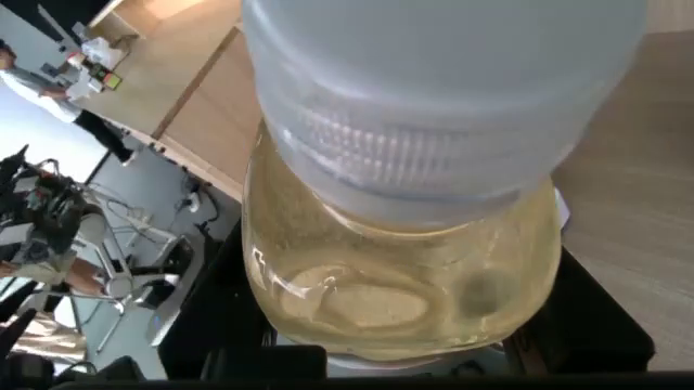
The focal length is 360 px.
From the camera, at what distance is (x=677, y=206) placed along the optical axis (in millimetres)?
374

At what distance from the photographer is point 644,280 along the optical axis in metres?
0.36

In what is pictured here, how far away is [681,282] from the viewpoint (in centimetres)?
34.4

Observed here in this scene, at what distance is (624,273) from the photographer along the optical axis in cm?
37.4

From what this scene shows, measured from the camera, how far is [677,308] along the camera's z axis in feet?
1.11

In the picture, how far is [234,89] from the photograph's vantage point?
2.687ft

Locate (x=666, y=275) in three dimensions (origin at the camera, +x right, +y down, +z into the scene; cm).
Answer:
(32.6, 8.5, 35.3)

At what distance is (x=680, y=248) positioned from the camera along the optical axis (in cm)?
35.7

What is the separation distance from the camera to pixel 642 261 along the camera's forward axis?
370 millimetres

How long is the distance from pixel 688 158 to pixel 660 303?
6.62 inches

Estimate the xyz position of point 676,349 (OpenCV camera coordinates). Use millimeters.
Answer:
(309, 146, 325)

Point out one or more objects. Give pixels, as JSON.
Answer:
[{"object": "bottle", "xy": [418, 217]}]
